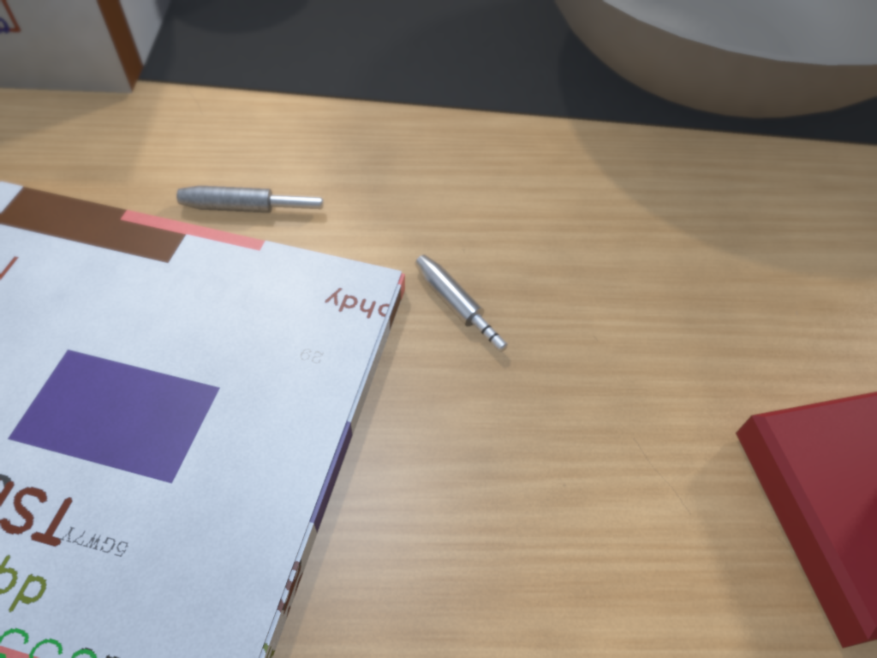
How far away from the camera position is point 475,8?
30.8 cm

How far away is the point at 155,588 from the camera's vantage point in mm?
157

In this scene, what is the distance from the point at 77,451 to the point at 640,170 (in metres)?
0.20

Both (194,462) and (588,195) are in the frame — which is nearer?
(194,462)

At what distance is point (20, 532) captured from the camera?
163 millimetres

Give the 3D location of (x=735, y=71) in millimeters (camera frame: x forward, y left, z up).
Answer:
(215, -93, 81)

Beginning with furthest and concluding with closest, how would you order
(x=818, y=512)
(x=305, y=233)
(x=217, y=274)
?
(x=305, y=233) → (x=217, y=274) → (x=818, y=512)

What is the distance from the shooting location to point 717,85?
22.4 centimetres

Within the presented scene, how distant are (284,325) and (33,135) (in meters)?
0.14

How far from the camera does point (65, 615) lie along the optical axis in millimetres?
153

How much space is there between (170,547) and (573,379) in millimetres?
117

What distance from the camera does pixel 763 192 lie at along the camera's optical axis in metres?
0.25

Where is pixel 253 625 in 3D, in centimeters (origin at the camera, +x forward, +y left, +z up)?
(15.3, 4.1, -6.6)

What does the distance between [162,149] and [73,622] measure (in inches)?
6.51

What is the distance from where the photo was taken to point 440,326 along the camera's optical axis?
0.21 meters

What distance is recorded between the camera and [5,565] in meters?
0.16

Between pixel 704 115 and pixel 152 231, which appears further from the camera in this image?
pixel 704 115

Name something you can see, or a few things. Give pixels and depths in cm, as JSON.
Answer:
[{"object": "plug", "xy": [457, 299], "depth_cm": 20.9}]
